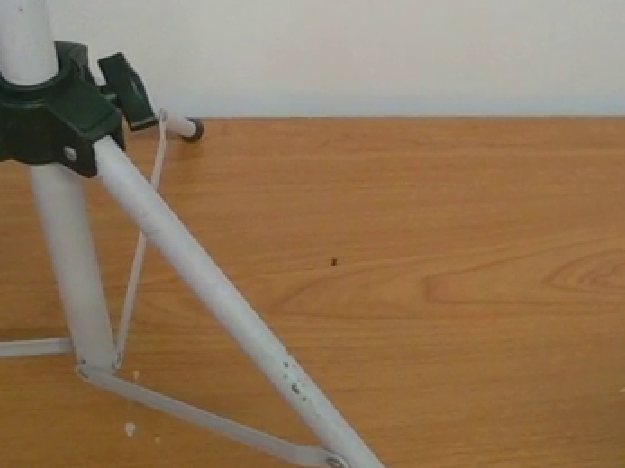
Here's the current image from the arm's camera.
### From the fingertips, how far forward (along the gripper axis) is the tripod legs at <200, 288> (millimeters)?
140 millimeters

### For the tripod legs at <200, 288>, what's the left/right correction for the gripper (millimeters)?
33 millimeters to the left

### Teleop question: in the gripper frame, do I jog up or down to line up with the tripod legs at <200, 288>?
down

